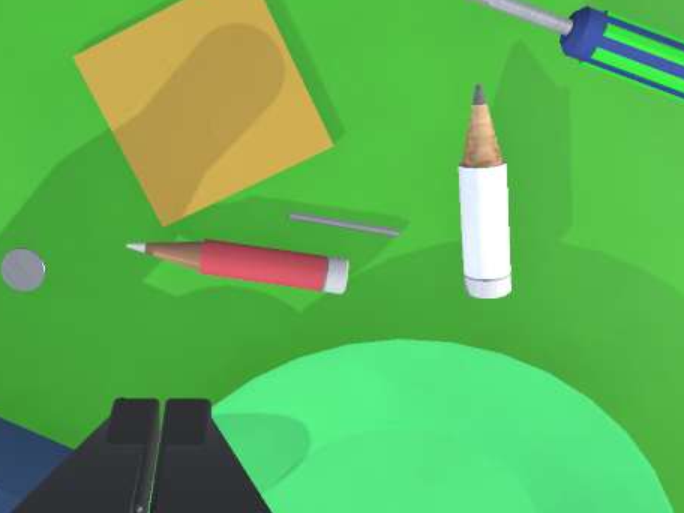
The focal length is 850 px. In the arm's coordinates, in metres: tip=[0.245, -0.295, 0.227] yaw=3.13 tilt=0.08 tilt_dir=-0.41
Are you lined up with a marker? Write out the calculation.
Marker: pixel (254, 263)
Where the gripper would land: (243, 164)
Gap right in the image ≈ 0.006 m
Gap up in the image ≈ -0.040 m
Image right, in the arm's axes = (cos(yaw), sin(yaw)) = (cos(3.13), sin(3.13)) = (-1.000, 0.012)
Image up, in the arm's axes = (-sin(yaw), cos(yaw)) = (-0.012, -1.000)
Move = gap right × image right + gap up × image up = 0.006 × (-1.000, 0.012) + (-0.040) × (-0.012, -1.000) = (-0.006, 0.040) m
Target = tip + move = (0.245, -0.295) + (-0.006, 0.040) = (0.239, -0.255) m
Distance to move = √((-0.006)² + 0.040²) = 0.040 m
Lined up (within 0.02 m)? 0.040 ≥ 0.02, so no
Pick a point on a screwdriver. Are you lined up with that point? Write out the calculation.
Screwdriver: pixel (626, 50)
Where the gripper would land: (243, 164)
Gap right in the image ≈ 0.144 m
Gap up in the image ≈ 0.052 m
Image right, in the arm's axes = (cos(yaw), sin(yaw)) = (cos(3.13), sin(3.13)) = (-1.000, 0.012)
Image up, in the arm's axes = (-sin(yaw), cos(yaw)) = (-0.012, -1.000)
Move = gap right × image right + gap up × image up = 0.144 × (-1.000, 0.012) + 0.052 × (-0.012, -1.000) = (-0.145, -0.050) m
Target = tip + move = (0.245, -0.295) + (-0.145, -0.050) = (0.100, -0.345) m
Distance to move = √((-0.145)² + (-0.050)²) = 0.153 m
Lined up (within 0.02 m)? 0.153 ≥ 0.02, so no
